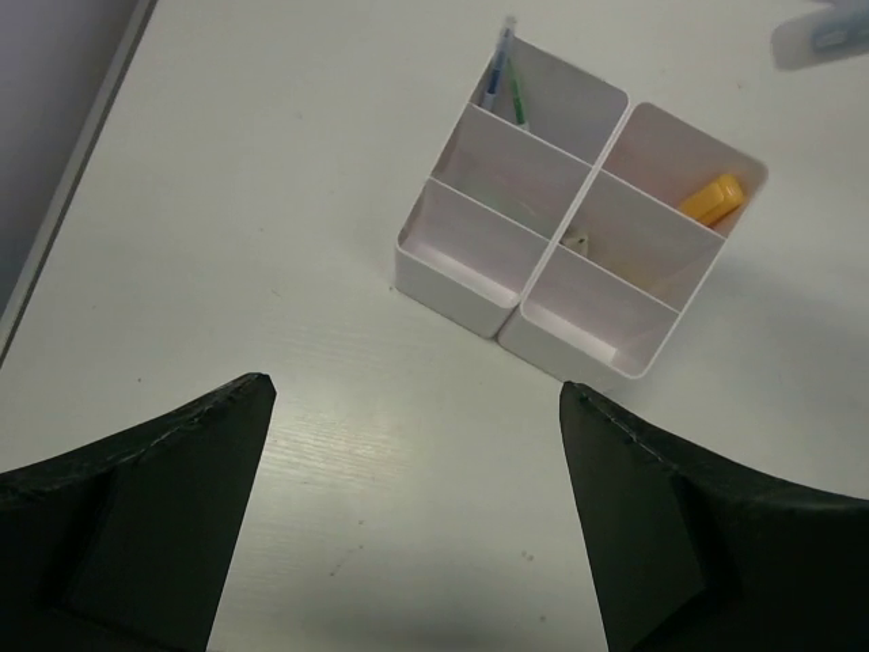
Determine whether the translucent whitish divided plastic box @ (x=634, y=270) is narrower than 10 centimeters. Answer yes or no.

no

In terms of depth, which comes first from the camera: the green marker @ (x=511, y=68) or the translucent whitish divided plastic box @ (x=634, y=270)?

the green marker

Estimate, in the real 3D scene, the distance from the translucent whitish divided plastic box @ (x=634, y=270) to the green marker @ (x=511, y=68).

roughly 6.9 inches

